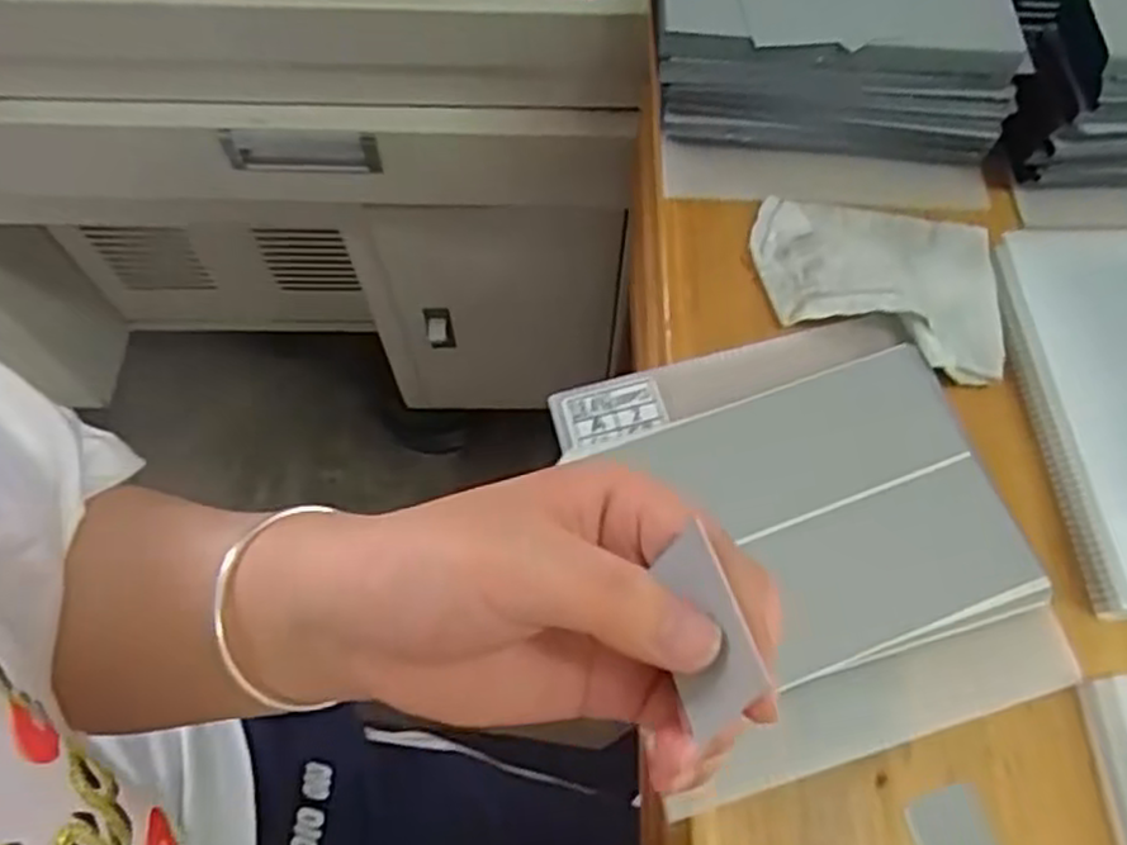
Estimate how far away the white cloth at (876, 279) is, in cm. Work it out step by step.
Endpoints: (753, 266), (1000, 305)
Real size ≈ 11.0 cm
Apparent size = √((1000 − 753)² + (305 − 266)²) = 250 px
Focal length ≈ 870 px
Distance from the camera = focal length × real size ÷ apparent size = 870 × 11.0 ÷ 250 = 38.3 cm
